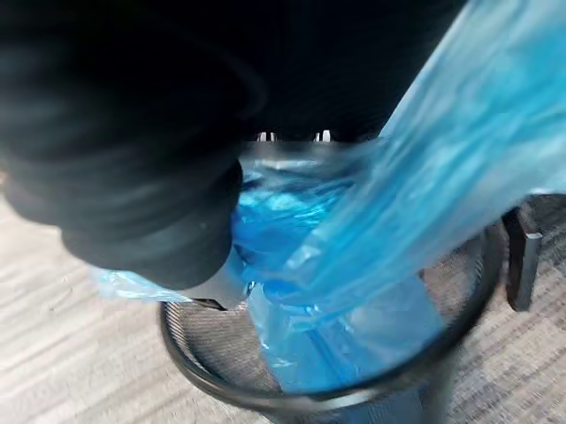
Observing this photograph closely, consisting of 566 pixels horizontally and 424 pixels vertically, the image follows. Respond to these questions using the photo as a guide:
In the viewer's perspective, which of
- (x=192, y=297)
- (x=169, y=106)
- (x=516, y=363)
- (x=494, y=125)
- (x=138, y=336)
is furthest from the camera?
(x=138, y=336)

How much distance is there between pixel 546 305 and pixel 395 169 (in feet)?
1.033

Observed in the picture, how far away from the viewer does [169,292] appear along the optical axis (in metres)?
0.111

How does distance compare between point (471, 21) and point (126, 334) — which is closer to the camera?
point (471, 21)

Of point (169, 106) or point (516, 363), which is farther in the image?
point (516, 363)

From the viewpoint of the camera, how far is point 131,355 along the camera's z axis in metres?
0.430

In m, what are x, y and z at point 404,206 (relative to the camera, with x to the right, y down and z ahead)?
(0.066, -0.008, 0.136)

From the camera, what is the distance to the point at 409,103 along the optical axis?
0.390 ft

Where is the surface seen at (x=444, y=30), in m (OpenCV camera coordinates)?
(0.055, -0.062, 0.085)

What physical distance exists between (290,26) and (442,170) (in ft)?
0.332

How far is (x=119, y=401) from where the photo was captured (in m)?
0.377

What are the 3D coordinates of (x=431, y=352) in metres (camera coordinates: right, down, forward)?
(0.060, 0.050, 0.101)

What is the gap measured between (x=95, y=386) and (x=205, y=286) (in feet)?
1.535

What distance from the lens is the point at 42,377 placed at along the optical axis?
45.8 cm

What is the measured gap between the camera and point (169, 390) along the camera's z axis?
365mm

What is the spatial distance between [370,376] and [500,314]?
297 millimetres

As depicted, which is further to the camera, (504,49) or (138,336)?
(138,336)

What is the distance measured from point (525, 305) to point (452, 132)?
0.299 m

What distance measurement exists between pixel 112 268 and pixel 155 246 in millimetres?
14

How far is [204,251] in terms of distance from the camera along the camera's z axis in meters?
0.078

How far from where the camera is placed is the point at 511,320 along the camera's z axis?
0.962ft

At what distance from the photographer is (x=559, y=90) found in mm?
101

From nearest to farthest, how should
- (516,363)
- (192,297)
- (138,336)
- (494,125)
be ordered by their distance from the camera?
(192,297) → (494,125) → (516,363) → (138,336)
